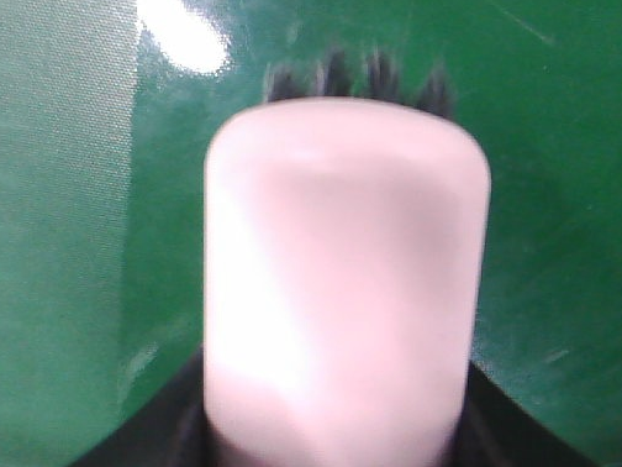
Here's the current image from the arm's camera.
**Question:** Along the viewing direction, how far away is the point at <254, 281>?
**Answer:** It's roughly 90 millimeters from the lens.

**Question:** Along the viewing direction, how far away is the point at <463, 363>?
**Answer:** It's roughly 101 millimeters from the lens.

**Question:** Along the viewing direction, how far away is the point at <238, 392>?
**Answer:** It's roughly 92 millimeters from the lens.

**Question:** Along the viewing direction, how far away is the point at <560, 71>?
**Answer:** It's roughly 202 millimeters from the lens.

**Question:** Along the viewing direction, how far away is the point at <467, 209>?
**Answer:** It's roughly 92 millimeters from the lens.

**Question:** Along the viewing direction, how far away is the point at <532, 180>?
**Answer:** It's roughly 214 millimeters from the lens.

